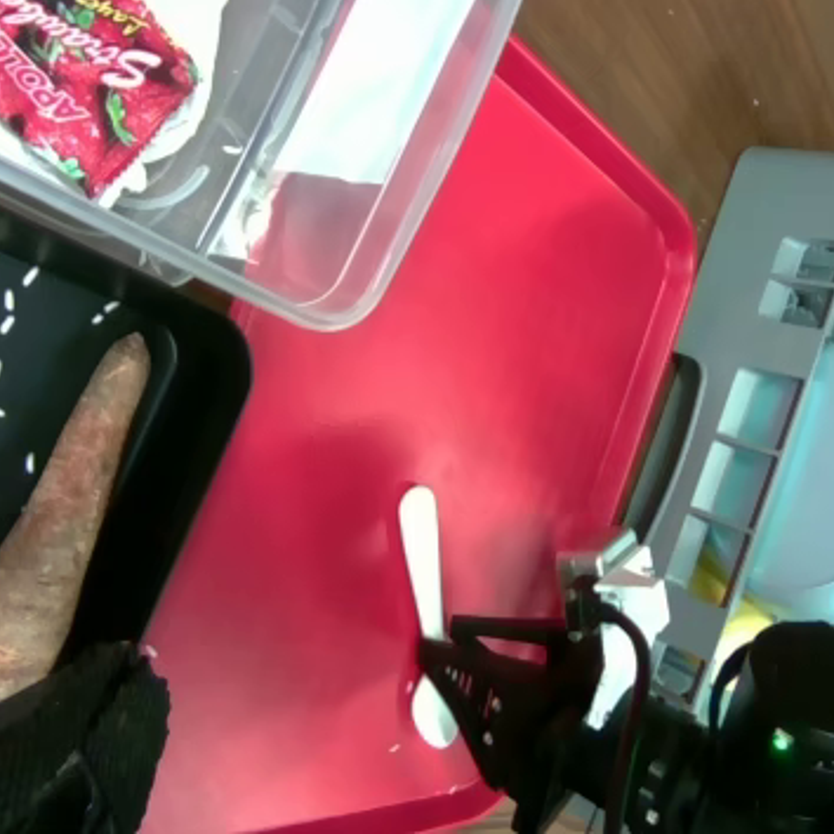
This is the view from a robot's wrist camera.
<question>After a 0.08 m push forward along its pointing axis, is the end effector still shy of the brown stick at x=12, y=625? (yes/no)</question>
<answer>Yes.</answer>
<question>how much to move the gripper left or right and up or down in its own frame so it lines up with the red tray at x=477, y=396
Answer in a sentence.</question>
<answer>Move the gripper 0.028 m to the left and 0.099 m down.</answer>
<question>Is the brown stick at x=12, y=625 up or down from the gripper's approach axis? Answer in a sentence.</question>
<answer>Move the gripper down.</answer>
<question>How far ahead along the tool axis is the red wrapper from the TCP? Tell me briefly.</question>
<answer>0.166 m from the fingertips.</answer>
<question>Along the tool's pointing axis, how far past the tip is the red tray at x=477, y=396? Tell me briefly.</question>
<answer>0.296 m in the pointing direction.</answer>
